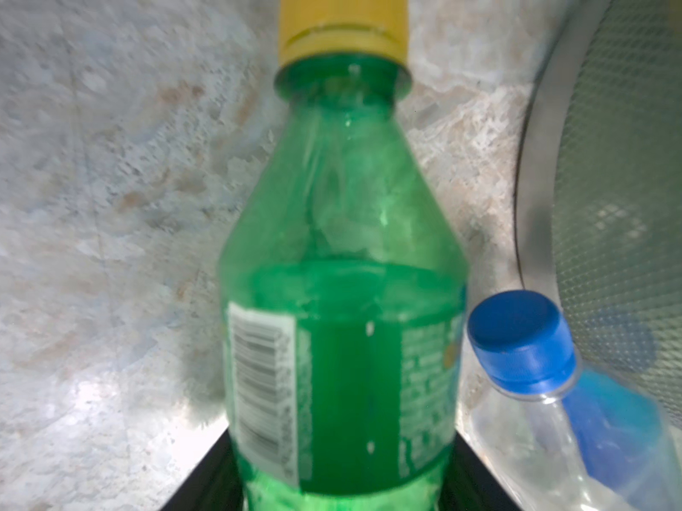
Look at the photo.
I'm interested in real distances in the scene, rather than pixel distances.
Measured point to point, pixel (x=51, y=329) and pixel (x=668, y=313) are 191 mm apart.
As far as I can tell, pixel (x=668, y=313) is 91 mm from the camera.
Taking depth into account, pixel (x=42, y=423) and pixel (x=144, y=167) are 83 mm apart.
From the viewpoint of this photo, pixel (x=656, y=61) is 87 mm away.
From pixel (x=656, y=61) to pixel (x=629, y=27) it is 18 mm.
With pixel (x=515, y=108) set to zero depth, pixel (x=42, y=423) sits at -35 mm.
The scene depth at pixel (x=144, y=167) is 87 mm.
